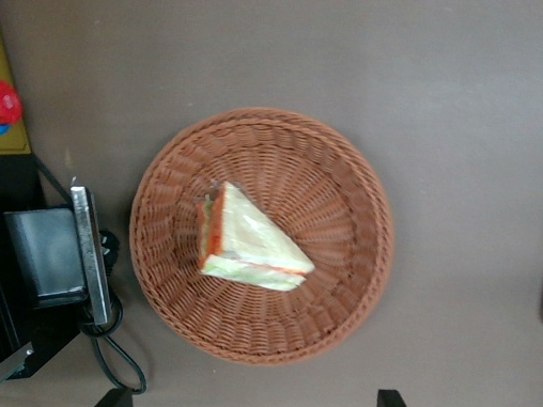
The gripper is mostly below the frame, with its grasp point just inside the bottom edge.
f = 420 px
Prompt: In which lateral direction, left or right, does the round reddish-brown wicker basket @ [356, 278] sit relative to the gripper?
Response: right

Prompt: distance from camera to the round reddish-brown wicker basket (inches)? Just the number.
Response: 19.3

